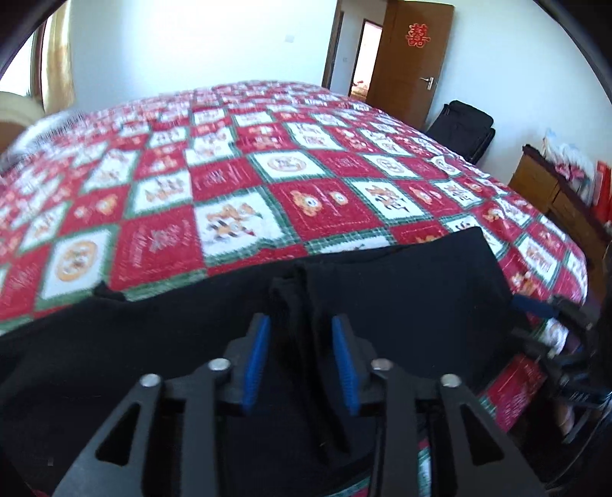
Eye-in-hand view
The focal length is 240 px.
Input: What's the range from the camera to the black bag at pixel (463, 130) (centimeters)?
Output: Roughly 146.2cm
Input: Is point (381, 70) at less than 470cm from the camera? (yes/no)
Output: Yes
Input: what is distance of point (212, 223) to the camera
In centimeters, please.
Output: Roughly 20.9cm
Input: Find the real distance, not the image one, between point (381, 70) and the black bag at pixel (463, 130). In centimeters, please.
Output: Roughly 137.5cm
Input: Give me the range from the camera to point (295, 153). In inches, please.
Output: Roughly 13.1in
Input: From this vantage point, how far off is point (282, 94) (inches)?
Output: Roughly 30.6in
